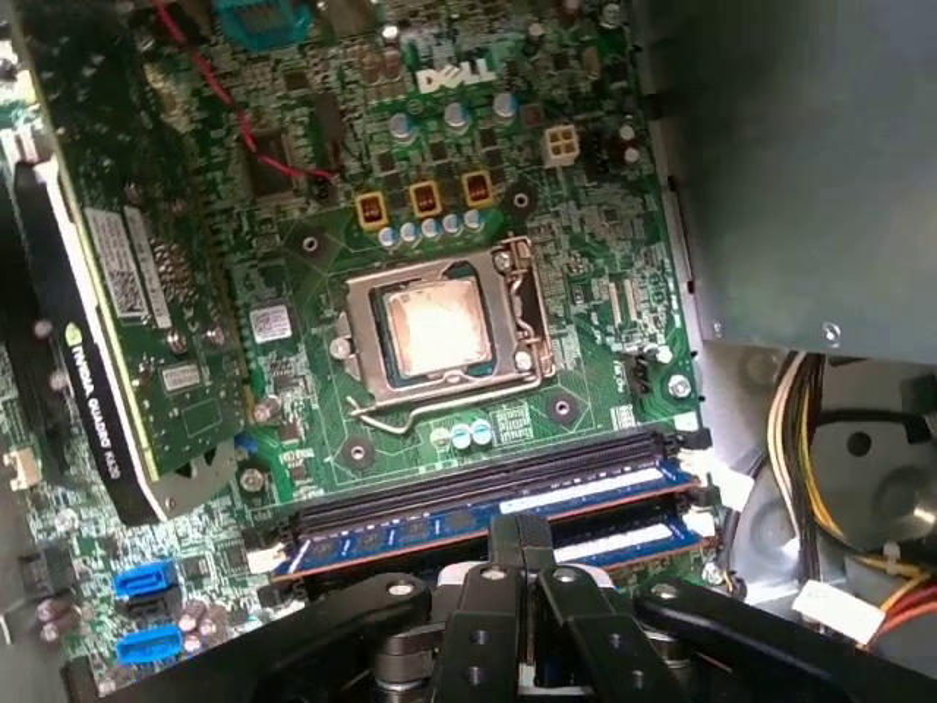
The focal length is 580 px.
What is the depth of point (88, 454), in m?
0.203
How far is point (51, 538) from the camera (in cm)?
20.3
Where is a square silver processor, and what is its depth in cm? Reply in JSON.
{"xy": [437, 318], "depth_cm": 20.0}
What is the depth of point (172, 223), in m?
0.169
